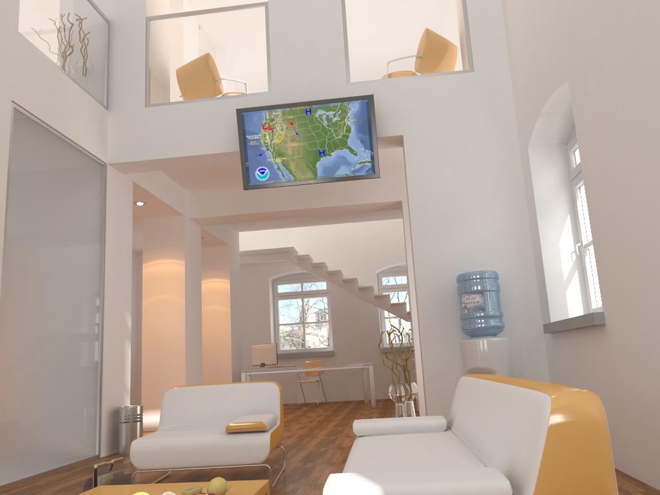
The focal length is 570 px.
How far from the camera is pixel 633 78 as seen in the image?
2997 mm

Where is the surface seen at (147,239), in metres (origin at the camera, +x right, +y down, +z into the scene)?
(-2.66, -0.12, 8.31)

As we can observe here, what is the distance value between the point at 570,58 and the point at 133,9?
4.82 m

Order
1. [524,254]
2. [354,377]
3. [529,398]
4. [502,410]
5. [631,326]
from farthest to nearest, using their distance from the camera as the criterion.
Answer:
1. [354,377]
2. [524,254]
3. [631,326]
4. [502,410]
5. [529,398]

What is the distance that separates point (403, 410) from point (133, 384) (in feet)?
27.4

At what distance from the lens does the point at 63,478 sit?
4487 mm

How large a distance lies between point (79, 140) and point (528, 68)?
428cm

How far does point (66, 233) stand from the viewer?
5.27 metres

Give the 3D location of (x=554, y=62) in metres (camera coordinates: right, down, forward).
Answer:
(1.69, -1.39, 4.31)

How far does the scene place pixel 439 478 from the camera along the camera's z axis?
1.67m

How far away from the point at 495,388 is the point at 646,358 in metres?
1.29

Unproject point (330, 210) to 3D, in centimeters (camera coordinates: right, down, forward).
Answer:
(1, -55, 850)

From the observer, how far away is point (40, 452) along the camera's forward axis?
466 cm

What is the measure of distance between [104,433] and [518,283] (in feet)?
14.0

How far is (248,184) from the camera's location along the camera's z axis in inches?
229

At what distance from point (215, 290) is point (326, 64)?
549 centimetres

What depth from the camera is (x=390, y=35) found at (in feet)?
19.8

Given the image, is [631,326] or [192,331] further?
[192,331]

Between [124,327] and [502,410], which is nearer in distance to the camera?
[502,410]

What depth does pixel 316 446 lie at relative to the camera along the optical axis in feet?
17.9

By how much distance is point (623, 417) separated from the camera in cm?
350

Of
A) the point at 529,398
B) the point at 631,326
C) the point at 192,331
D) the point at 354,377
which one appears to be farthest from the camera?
the point at 354,377
